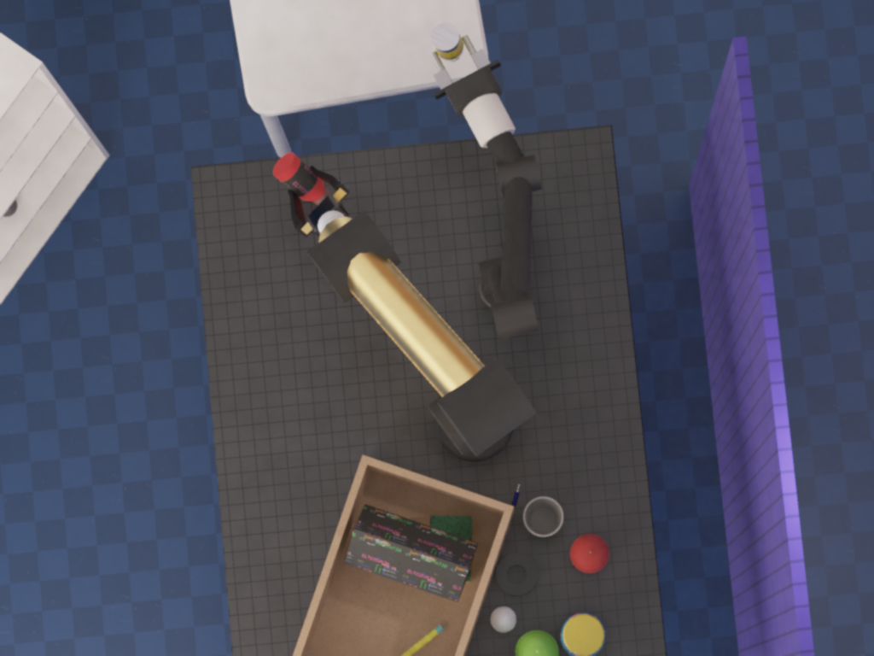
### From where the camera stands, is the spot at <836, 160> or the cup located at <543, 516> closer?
cup located at <543, 516>

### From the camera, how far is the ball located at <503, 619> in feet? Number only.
17

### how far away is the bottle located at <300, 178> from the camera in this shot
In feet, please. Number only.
17

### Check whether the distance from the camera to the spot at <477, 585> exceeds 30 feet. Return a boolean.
False

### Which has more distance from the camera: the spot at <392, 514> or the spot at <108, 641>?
spot at <108, 641>

